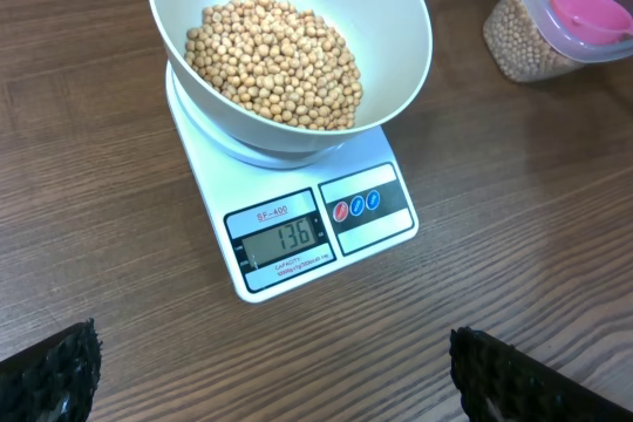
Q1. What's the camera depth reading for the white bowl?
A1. about 26.3 centimeters

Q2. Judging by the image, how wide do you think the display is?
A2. about 2.0 centimeters

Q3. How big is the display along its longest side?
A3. about 5.0 centimeters

